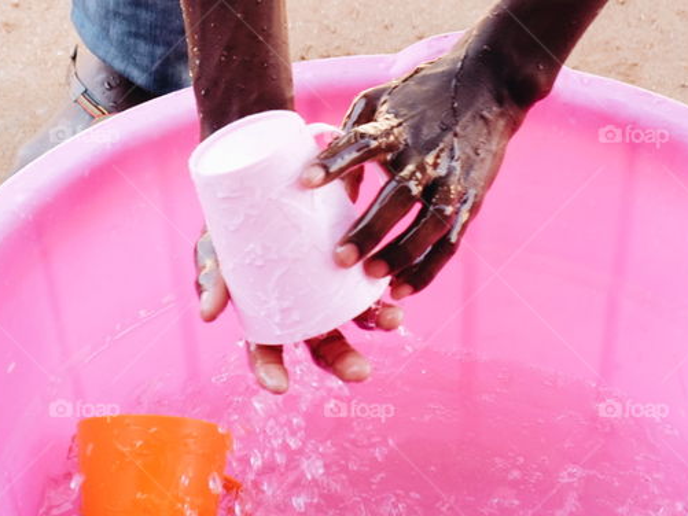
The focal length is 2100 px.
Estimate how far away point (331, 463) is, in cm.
129.1
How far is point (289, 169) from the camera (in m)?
0.95
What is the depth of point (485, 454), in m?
1.30
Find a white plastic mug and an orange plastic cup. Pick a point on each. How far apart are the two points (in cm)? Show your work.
White plastic mug: at (278, 228), depth: about 96.1 cm
Orange plastic cup: at (150, 501), depth: about 116.2 cm
Difference in the image plane: about 15.1 cm
Depth difference = 116.2 - 96.1 = 20.1 cm
Straight-line distance = sqrt(difference in the image plane^2 + depth difference^2) = sqrt(15.1^2 + 20.1^2) = 25.1 cm
